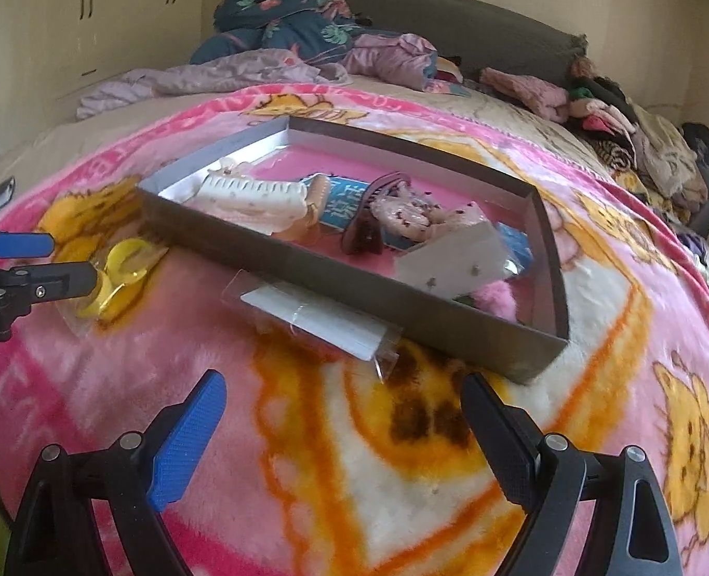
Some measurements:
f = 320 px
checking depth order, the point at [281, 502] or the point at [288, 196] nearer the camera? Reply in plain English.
Should be the point at [281, 502].
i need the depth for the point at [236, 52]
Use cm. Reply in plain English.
The depth is 94.5 centimeters.
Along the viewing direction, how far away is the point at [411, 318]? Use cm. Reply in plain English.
Maybe 16.0 centimeters.
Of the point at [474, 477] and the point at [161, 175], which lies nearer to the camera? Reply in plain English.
The point at [474, 477].
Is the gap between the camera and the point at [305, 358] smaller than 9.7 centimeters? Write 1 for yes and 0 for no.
0
